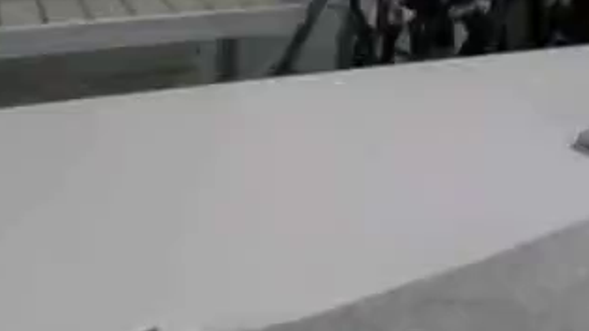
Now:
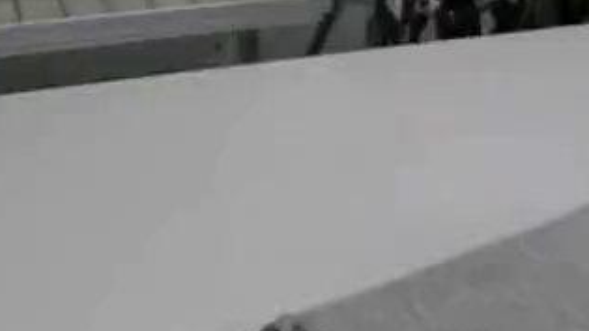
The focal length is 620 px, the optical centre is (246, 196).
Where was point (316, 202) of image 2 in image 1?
[275, 227]
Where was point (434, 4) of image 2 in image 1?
[408, 15]
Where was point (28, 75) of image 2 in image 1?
[8, 74]
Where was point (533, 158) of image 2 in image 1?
[481, 185]
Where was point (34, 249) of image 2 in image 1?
[8, 269]
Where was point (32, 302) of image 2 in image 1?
[5, 321]
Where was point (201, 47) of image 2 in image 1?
[180, 50]
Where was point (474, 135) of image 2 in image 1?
[427, 162]
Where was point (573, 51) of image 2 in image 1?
[529, 77]
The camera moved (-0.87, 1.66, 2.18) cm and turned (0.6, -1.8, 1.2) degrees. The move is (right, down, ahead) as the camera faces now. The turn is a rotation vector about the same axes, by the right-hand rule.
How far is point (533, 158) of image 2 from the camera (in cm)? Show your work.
Match in image 1: (481, 185)
Lens distortion: small
Corrected for the turn = (481, 185) rotated by (-0.6, 1.8, -1.2) degrees = (503, 186)
Disparity in x = 503 - 533 = -30 px
Pixels from centre = 503 - 246 = 257 px
Depth = (focal length × move right - pixels from centre × move ahead) / disparity = (620 × (-0.87) - 257 × 2.18) / (-30) = (-539.4 - 560.26) / (-30) = -1099.66 / (-30) = 36.7 cm
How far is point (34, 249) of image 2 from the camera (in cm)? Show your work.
Match in image 1: (8, 269)
Lens distortion: small
Corrected for the turn = (8, 269) rotated by (-0.6, 1.8, -1.2) degrees = (31, 279)
Disparity in y = 279 - 249 = 30 px
Pixels from centre = 279 - 196 = 83 px
Depth = (focal length × move down - pixels from centre × move ahead) / disparity = (620 × 1.66 - 83 × 2.18) / 30 = (1029.2 - 180.94) / 30 = 848.26 / 30 = 28.3 cm
